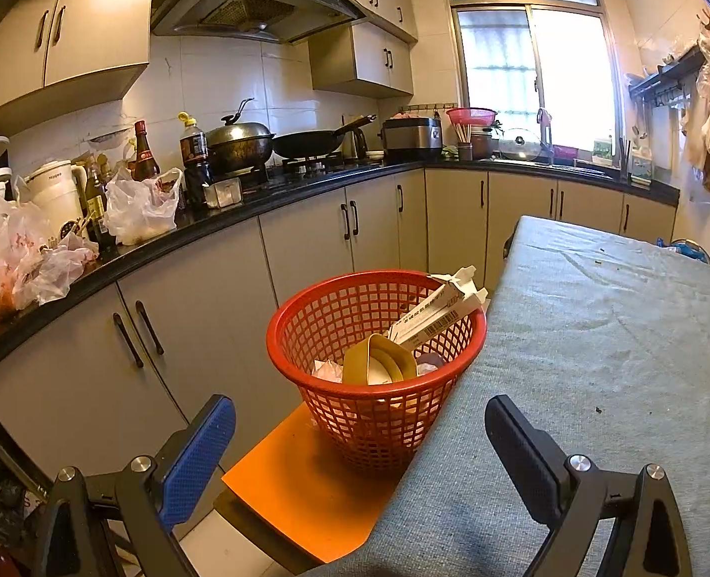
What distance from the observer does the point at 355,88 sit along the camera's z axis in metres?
1.573

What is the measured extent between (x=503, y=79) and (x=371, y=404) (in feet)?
7.649

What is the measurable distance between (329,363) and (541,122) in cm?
181.1

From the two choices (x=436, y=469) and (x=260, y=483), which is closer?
(x=436, y=469)

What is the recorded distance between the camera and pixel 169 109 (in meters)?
0.875

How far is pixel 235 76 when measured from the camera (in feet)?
3.502

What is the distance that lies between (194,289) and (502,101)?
2190 mm

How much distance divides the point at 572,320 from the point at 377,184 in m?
1.071

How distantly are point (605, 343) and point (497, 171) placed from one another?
1.417 metres

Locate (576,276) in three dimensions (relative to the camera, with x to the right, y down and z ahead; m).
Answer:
(0.301, -0.022, 0.340)

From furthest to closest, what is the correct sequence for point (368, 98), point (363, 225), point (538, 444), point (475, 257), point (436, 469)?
point (368, 98), point (475, 257), point (363, 225), point (436, 469), point (538, 444)

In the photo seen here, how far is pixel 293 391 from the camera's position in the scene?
0.976 meters

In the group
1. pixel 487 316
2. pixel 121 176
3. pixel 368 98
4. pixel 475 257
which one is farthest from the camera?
pixel 368 98

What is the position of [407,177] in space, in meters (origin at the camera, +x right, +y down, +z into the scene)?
(0.256, -0.548, 1.432)

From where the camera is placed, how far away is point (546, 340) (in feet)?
0.752

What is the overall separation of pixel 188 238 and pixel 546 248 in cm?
68.6

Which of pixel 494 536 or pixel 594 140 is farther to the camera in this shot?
pixel 594 140

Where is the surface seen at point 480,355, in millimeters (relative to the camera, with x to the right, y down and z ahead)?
(100, 52, 225)

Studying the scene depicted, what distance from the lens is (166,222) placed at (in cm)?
54.6

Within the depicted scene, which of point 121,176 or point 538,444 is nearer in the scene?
point 538,444

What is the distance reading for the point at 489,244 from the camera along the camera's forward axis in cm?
156.5

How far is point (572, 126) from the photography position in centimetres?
143.3

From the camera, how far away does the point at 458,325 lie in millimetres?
299
